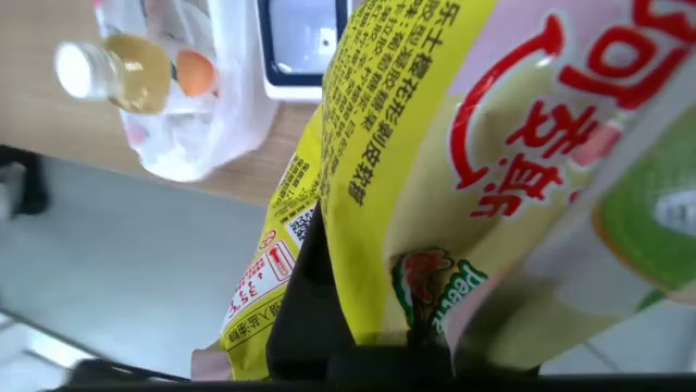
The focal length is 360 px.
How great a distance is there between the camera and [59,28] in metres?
0.505

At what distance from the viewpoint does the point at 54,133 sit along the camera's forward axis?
1.836 ft

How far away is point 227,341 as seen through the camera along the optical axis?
9.5 centimetres

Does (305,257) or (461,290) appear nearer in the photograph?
(461,290)

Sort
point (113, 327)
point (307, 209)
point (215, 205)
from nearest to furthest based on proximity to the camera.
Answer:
point (307, 209)
point (215, 205)
point (113, 327)

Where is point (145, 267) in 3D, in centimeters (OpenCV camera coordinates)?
(-93.1, 32.7, 162.6)

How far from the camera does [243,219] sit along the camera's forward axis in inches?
53.70

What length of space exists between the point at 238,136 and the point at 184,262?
4.444 feet

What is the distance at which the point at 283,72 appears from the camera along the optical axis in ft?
1.042

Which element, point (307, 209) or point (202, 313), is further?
point (202, 313)

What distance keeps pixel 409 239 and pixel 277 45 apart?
0.294 meters

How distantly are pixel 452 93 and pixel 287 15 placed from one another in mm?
288

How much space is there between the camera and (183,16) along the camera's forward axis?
0.392 m

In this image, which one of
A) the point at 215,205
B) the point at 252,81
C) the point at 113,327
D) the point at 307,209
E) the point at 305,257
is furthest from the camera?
the point at 113,327

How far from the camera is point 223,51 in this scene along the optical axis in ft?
1.030

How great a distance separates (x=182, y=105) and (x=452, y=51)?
314mm

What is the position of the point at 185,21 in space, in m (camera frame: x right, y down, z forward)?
(-0.180, -0.194, 0.392)

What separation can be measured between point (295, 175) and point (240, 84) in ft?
0.799

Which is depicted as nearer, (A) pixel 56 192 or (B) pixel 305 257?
(B) pixel 305 257

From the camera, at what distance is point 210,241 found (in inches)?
56.87

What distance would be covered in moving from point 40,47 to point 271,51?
17.97 inches

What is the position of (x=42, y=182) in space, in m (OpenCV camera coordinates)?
(-1.434, -0.065, 1.657)

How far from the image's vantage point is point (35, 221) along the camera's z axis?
6.112 feet
